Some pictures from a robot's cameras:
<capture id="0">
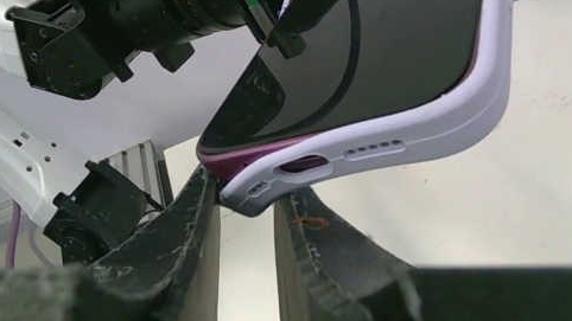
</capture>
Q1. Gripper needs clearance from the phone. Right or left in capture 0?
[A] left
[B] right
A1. [A] left

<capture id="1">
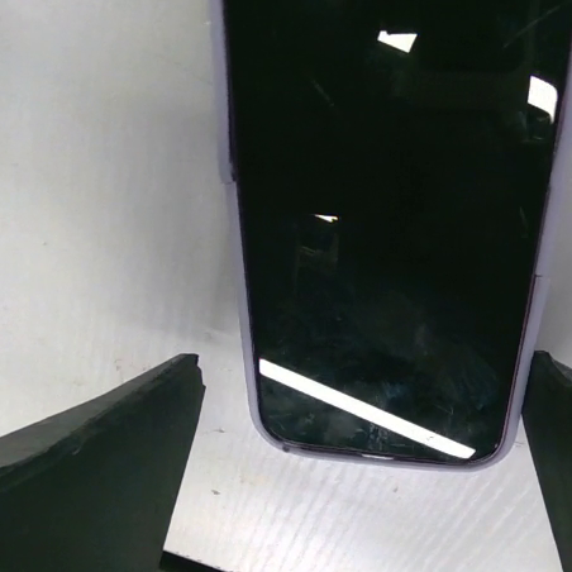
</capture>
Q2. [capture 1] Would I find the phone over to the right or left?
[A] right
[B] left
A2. [A] right

